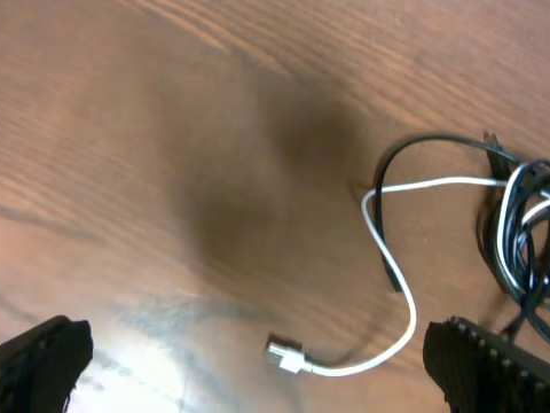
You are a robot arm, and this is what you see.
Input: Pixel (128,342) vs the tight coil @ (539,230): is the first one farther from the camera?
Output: no
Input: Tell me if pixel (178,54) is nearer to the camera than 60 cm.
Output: yes
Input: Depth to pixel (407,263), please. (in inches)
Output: The estimated depth of pixel (407,263) from the camera is 11.7 in.
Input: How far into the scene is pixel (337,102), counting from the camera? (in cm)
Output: The camera is separated from pixel (337,102) by 31.8 cm.
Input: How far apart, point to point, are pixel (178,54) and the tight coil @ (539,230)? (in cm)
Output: Going straight from pixel (178,54) to the tight coil @ (539,230) covers 33.8 cm.
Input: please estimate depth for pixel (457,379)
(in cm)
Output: Pixel (457,379) has a depth from the camera of 9.1 cm.
